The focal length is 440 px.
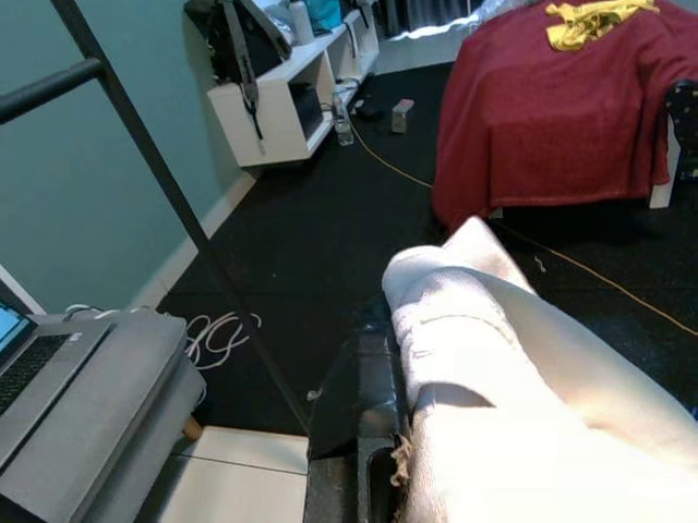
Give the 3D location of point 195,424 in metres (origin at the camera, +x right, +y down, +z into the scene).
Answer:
(-0.372, 0.407, 1.057)

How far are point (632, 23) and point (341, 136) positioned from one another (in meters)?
1.26

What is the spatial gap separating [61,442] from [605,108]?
1.26 meters

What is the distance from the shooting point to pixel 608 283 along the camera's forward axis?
3.593 feet

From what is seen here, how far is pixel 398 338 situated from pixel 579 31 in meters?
1.31

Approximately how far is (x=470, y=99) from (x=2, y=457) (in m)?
1.23

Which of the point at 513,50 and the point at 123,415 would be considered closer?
the point at 123,415

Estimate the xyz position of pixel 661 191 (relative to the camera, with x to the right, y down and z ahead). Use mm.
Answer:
(879, -184, 1230)

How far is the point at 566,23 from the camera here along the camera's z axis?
1.15 m

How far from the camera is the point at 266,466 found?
0.96 meters

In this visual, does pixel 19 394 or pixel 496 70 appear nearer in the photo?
pixel 19 394

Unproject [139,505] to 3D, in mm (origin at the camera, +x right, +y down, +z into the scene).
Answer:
(-402, 476, 834)

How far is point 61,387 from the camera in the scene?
2.579 feet

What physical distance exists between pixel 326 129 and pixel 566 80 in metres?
1.16

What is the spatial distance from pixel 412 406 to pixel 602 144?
3.729ft

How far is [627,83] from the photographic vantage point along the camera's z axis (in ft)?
3.22

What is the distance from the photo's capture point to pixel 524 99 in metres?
1.06

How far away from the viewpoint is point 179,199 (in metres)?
0.49

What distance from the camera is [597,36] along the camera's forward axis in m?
1.08

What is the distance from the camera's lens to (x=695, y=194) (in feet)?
4.10
